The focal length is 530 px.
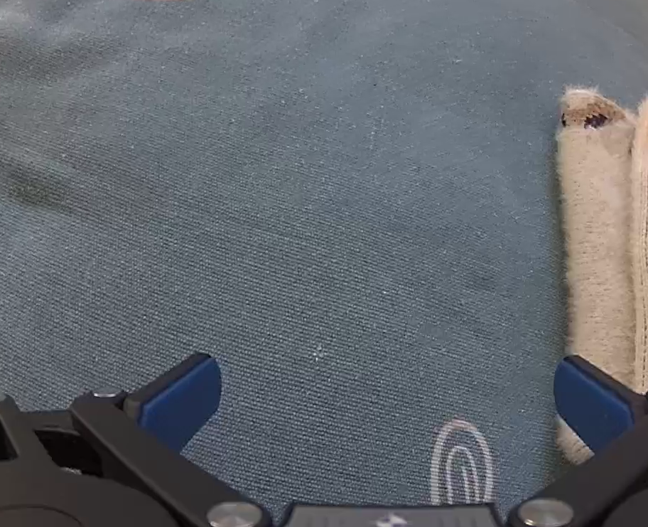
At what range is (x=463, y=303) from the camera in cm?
21.1

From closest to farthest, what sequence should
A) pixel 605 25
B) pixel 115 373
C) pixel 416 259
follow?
pixel 115 373
pixel 416 259
pixel 605 25

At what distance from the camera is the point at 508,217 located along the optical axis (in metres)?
0.233

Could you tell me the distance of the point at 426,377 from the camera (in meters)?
0.195

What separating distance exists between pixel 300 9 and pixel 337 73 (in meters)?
0.047

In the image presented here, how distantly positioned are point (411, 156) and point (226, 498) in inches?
7.54

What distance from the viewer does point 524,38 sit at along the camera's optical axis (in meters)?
0.287

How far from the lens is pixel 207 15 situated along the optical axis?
0.241 meters

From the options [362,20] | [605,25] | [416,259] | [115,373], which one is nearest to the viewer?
[115,373]

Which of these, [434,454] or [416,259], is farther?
[416,259]

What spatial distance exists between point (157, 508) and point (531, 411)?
17.5cm

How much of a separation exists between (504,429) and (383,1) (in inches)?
9.08

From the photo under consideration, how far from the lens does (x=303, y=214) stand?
210 mm

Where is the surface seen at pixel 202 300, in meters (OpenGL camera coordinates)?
(-0.044, -0.013, -0.188)

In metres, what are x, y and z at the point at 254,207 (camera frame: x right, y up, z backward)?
(-0.027, 0.022, -0.207)

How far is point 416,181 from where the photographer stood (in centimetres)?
22.8

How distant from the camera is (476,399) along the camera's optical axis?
0.197m

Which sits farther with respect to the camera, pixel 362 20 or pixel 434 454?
pixel 362 20

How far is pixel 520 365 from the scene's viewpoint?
0.207 m

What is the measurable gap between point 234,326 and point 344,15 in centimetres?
17.5

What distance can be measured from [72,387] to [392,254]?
13.3cm

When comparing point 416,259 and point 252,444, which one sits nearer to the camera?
point 252,444

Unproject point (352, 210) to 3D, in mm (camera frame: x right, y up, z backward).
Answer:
(11, 21, -216)
